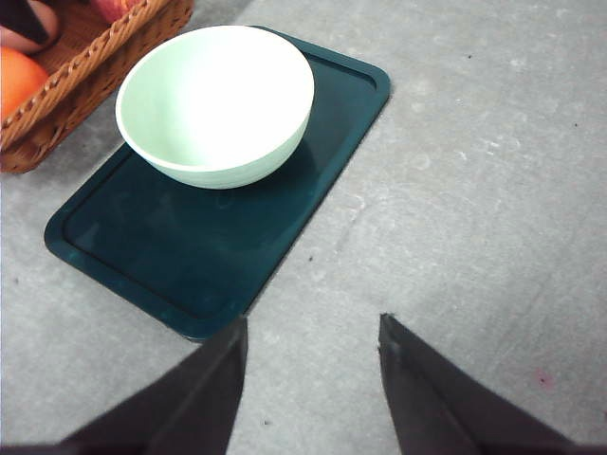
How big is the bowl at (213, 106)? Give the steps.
Real size ≈ 12.8 cm
Edge pixels: (116, 107), (310, 107)
Apparent size = 310 - 116 = 194 px
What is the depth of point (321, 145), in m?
0.342
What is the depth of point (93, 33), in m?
0.415
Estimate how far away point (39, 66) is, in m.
0.335
